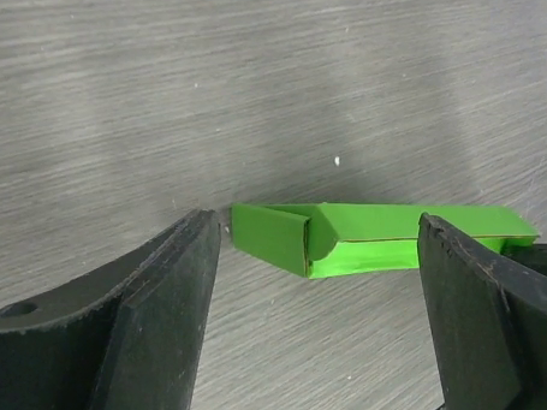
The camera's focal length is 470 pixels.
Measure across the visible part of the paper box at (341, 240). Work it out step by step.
Actual size ≈ 15.8 cm
Opposite edges: (234, 242), (537, 237)
Size in pixels = sqrt((537 - 234)^2 + (242 - 237)^2) = 303 px
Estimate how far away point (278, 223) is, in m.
0.21
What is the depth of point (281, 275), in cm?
27.0
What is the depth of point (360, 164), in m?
0.30
